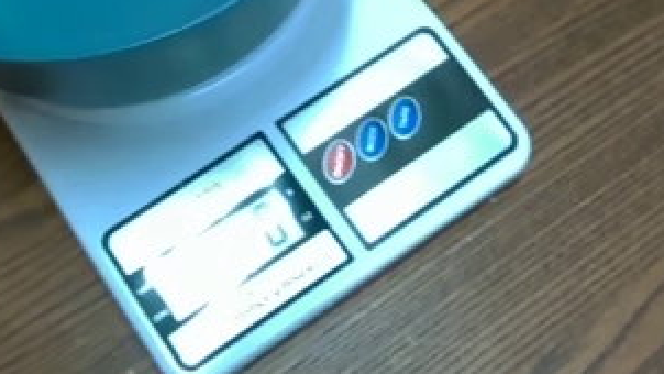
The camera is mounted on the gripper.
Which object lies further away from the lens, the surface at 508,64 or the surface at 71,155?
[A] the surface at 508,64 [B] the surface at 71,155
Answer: A
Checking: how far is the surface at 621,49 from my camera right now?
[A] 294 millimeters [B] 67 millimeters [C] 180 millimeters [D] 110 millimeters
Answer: A
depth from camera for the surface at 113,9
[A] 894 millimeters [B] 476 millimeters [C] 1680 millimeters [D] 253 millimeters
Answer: D
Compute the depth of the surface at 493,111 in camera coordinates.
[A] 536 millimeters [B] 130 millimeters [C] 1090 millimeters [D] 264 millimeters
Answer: D
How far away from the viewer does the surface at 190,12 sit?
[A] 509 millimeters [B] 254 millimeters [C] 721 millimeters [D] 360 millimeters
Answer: B
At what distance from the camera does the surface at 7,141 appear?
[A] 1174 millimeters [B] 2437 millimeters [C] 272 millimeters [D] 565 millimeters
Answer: C
